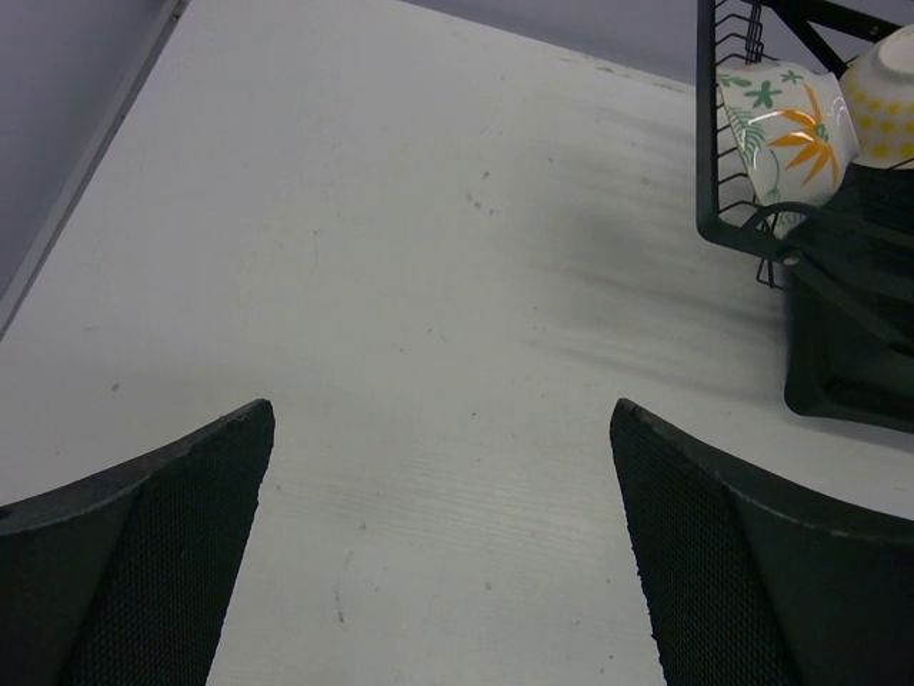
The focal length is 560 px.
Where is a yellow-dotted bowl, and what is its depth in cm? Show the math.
Position in the image: (877, 85)
Edges: (877, 45), (877, 167)
Span in pixels = 167 − 45 = 122 px
True span ≈ 8.6 cm
Distance from the camera = focal length × true span ÷ span in pixels = 560 × 8.6 ÷ 122 = 39.5 cm
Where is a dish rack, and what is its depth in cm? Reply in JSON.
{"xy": [843, 265], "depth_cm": 31.8}
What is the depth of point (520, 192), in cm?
50.0
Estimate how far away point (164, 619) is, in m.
0.100
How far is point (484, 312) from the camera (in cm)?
44.4
